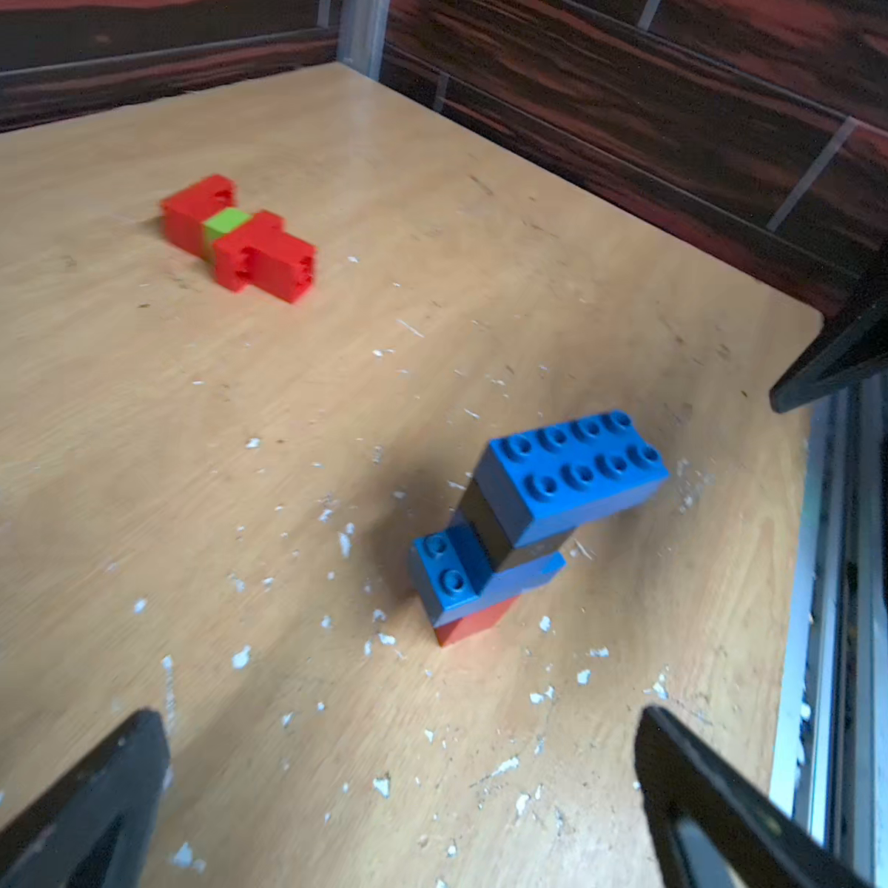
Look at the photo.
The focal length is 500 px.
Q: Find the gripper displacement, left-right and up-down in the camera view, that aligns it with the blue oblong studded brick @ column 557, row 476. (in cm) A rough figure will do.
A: Right: 6 cm, up: 0 cm
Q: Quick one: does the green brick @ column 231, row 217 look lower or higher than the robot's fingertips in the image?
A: Higher
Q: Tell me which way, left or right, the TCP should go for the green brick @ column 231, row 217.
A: Left
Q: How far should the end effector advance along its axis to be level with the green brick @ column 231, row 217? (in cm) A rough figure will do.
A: Roughly 34 cm
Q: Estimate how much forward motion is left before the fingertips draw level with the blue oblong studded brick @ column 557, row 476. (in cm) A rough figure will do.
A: Roughly 9 cm
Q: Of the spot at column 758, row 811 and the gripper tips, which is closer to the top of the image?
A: The gripper tips
